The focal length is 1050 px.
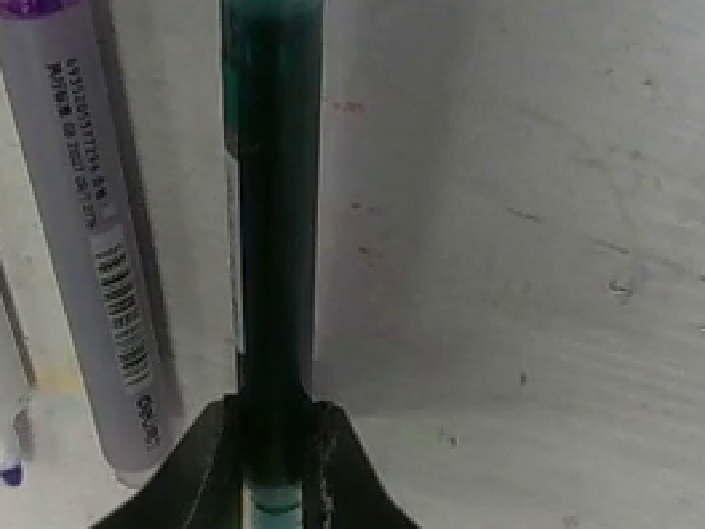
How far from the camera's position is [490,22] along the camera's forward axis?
109 millimetres

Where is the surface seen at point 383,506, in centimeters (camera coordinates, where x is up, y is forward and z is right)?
(-2.5, 10.6, 0.3)

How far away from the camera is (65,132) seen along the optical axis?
0.119m

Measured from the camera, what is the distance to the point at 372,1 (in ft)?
0.361

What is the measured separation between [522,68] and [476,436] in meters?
0.061

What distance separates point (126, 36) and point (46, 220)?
25 mm

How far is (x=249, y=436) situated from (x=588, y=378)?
4.6 centimetres

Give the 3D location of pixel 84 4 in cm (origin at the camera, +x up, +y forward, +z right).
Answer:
(2.8, 11.2, -2.9)

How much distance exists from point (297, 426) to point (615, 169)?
5.4cm

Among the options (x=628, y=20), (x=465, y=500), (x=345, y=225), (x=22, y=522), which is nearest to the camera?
(x=628, y=20)

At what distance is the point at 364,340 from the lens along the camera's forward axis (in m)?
0.143

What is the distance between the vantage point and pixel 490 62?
11.2 centimetres

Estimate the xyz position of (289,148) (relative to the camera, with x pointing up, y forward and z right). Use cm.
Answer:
(1.1, 10.2, -0.6)

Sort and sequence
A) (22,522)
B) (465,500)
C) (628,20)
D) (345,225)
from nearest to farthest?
(628,20) < (345,225) < (465,500) < (22,522)

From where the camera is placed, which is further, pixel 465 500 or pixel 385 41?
pixel 465 500

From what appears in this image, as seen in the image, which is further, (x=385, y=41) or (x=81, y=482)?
(x=81, y=482)

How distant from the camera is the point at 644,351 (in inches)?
5.27

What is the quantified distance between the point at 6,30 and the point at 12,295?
2.06 inches

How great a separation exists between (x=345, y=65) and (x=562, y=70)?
0.023 metres

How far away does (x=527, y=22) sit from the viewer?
0.108m

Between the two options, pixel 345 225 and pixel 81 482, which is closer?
pixel 345 225

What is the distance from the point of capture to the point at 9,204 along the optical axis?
0.140m

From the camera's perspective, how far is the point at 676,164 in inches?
4.54
